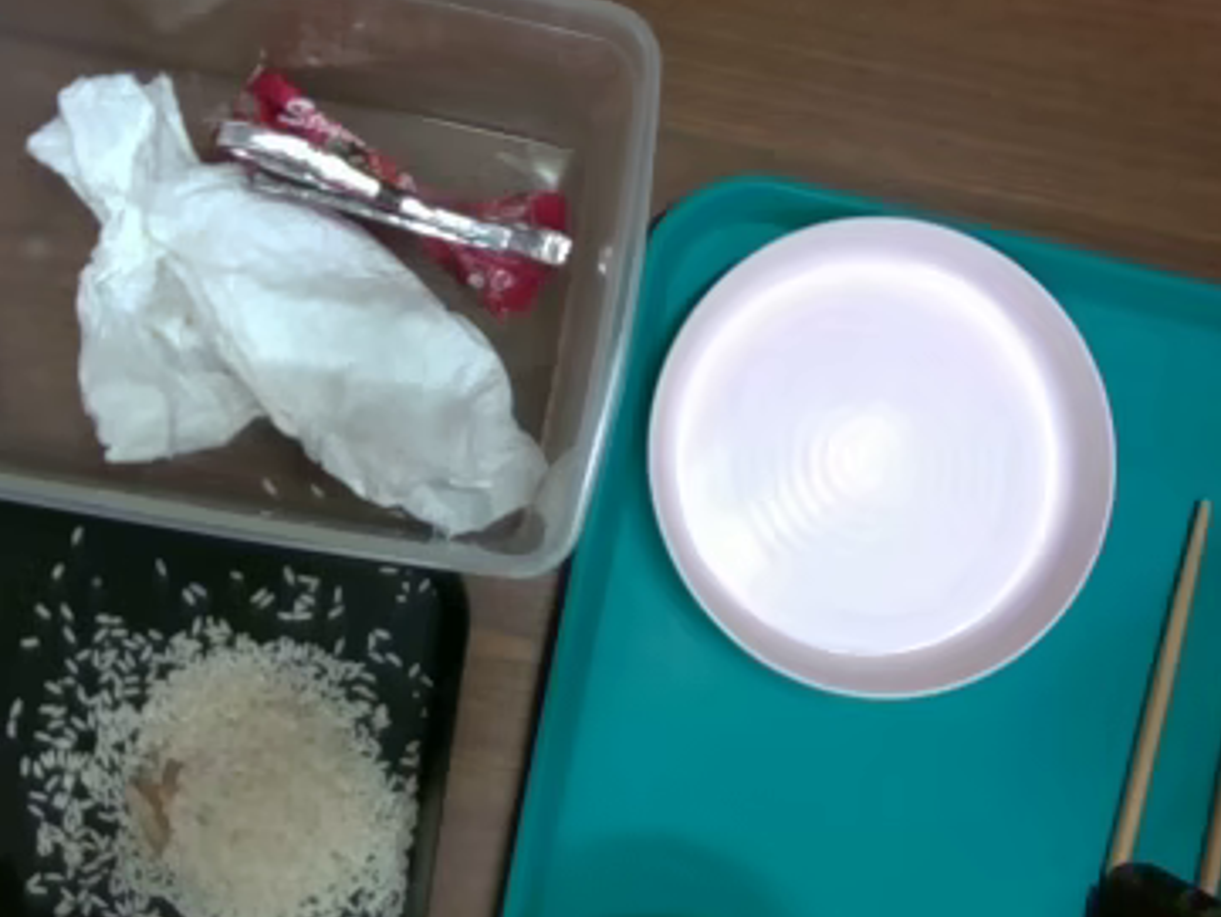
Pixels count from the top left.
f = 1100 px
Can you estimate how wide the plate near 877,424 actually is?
Approx. 18.6 cm
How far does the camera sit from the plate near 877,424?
Approx. 44.4 cm
